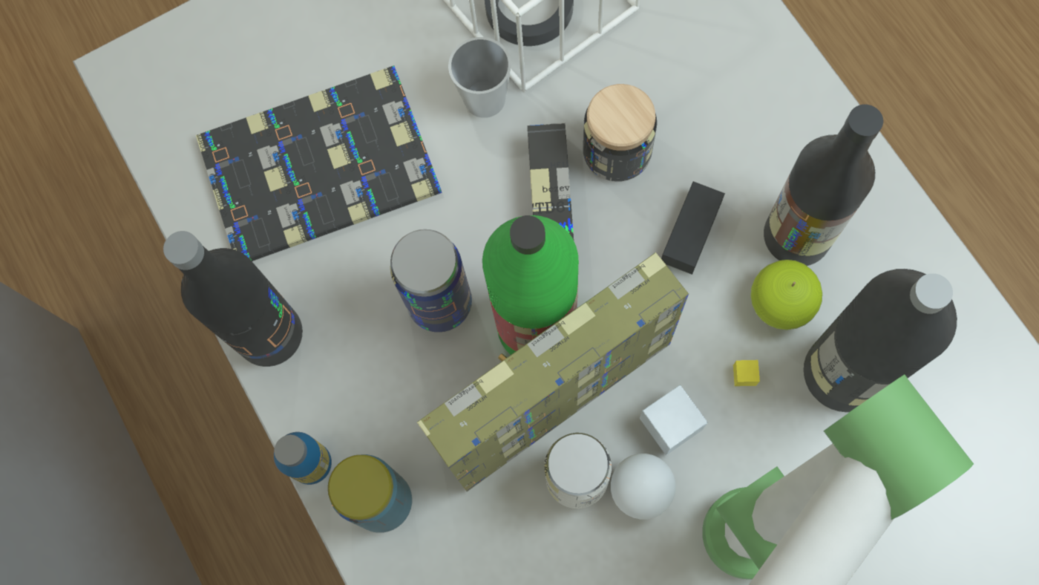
Depth to the bottle at pixel x=302, y=458, please. [centimeters]
113
What distance separates the block at pixel x=673, y=419 from the camera in centimeters?
117
Say the depth of the jar at pixel x=577, y=470. [centimeters]
110
How far is the spot at pixel x=594, y=110 from me, looking through this camera in centimeters?
121
is the spot at pixel x=873, y=41 nearer to camera compared to the ball at pixel x=643, y=486
Write 1 for yes and 0 for no.
0
Estimate the distance from the camera to the spot at pixel x=233, y=287. [centimeters]
105
Distance of the spot at pixel x=637, y=380 from the lens in centimeters?
123
